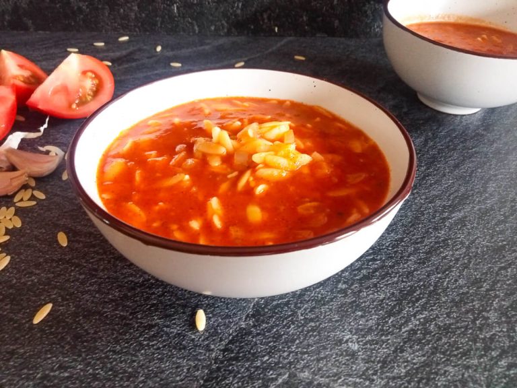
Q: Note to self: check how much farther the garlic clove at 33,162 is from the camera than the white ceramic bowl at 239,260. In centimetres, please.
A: 12.1
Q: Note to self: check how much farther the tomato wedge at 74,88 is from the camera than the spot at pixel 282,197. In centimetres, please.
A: 11.9
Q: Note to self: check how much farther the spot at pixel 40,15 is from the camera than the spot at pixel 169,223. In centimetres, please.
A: 23.3
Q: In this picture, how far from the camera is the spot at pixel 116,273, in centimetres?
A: 34.1
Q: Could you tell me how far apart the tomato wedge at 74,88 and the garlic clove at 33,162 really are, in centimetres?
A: 7.0
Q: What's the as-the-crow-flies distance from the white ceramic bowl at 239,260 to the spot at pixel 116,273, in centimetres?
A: 8.5
